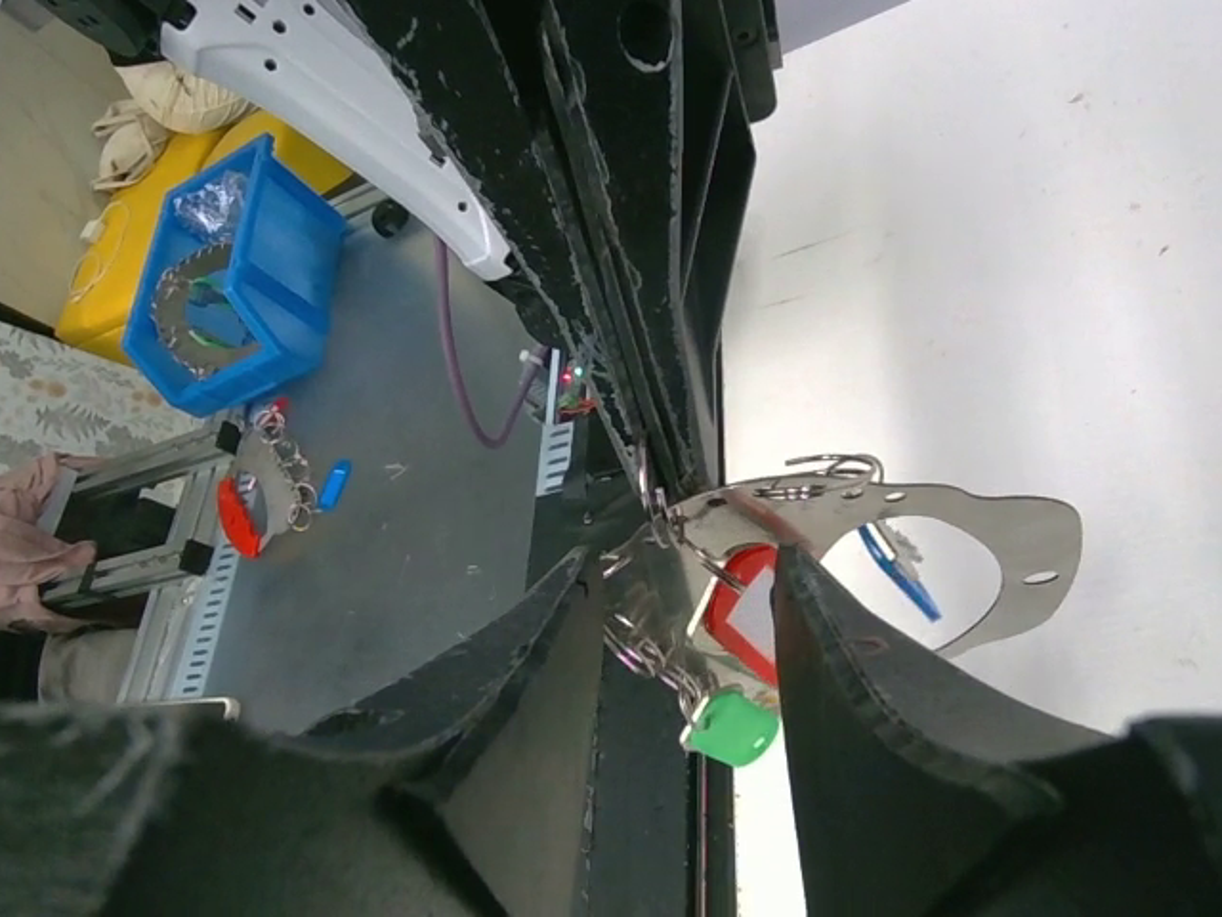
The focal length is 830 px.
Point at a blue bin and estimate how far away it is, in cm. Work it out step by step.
Location: (291, 224)
Edge pixels: (203, 415), (277, 160)
Span in the image = sqrt((277 - 203)^2 + (415 - 160)^2) = 266 px
Real span ≈ 26.0 cm
Depth = focal length * real span / span in the image = 830 * 26.0 / 266 = 81.1 cm
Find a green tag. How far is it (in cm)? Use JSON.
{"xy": [730, 734], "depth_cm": 18.5}
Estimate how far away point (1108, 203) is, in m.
0.481
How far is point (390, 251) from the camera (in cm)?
82.8
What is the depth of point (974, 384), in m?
0.474
